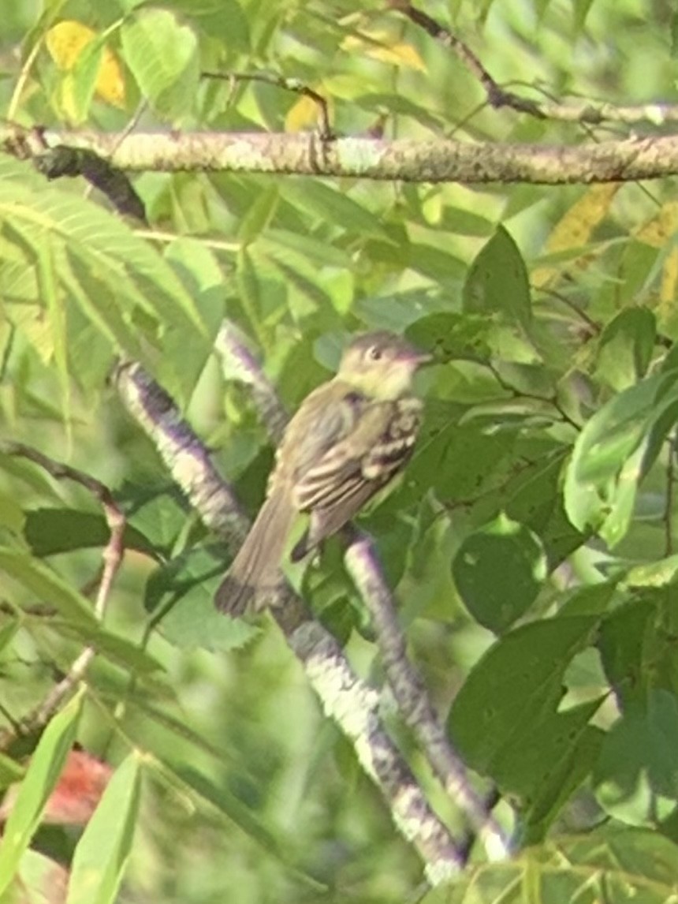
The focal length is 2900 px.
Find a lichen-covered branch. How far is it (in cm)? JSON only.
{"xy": [298, 626], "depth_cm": 110.6}
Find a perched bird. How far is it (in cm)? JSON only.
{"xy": [332, 461], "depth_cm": 144.7}
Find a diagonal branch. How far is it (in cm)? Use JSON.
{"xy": [386, 629], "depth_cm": 105.4}
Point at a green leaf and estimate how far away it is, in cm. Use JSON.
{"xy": [523, 705], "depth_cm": 99.9}
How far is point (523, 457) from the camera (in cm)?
110.5
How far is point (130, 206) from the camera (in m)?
1.13
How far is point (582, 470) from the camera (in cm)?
94.5
